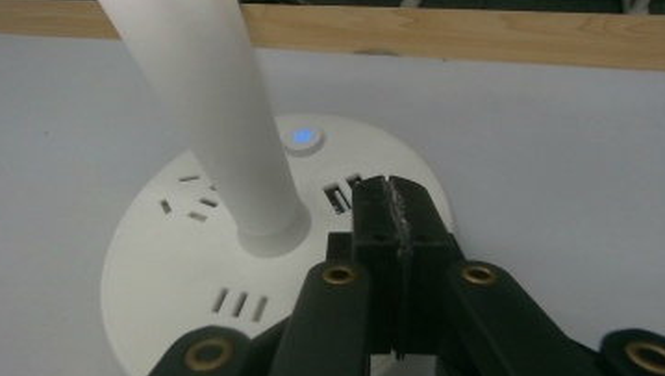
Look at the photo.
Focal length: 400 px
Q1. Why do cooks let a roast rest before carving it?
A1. Resting helps the meat hold on to its juices when it's cut.

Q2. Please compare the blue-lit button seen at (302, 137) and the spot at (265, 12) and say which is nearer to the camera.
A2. The blue-lit button seen at (302, 137).

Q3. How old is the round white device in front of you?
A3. I can't tell its age from a photo.

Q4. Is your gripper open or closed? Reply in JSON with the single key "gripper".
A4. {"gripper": "closed"}

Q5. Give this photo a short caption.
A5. Black gripper over a round white power base

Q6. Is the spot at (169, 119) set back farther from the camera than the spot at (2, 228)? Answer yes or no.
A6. Yes.

